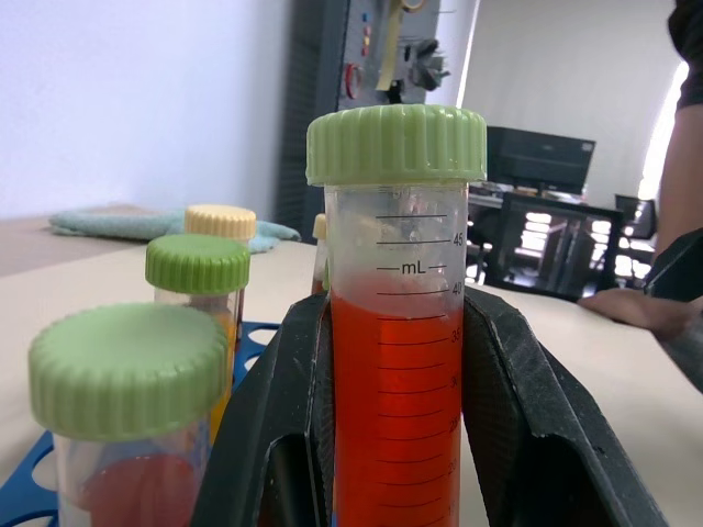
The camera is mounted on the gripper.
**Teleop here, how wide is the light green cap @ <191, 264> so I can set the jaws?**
3.5 cm

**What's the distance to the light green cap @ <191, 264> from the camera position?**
14.5 cm

